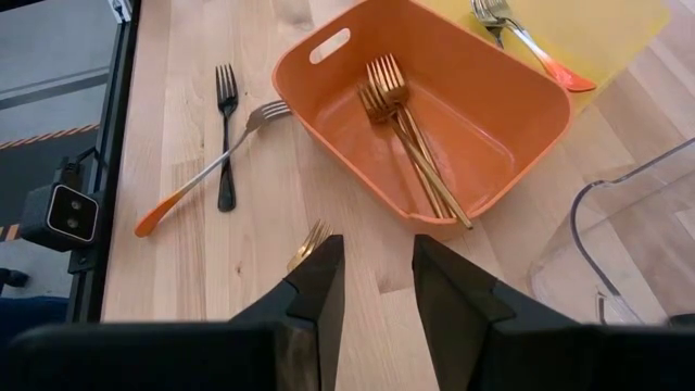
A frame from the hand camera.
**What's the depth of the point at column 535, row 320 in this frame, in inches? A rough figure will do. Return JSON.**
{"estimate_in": 2}

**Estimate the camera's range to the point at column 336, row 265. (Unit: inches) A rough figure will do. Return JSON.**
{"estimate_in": 3}

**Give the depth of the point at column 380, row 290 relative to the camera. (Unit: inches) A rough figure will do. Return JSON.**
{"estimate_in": 11}

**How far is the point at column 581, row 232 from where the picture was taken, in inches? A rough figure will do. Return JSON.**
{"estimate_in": 11}

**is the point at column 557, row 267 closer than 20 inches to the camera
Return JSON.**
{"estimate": true}

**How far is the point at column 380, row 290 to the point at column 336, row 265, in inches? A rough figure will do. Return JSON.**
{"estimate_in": 8}

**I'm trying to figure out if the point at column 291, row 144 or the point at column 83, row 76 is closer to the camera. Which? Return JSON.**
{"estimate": "point at column 291, row 144"}

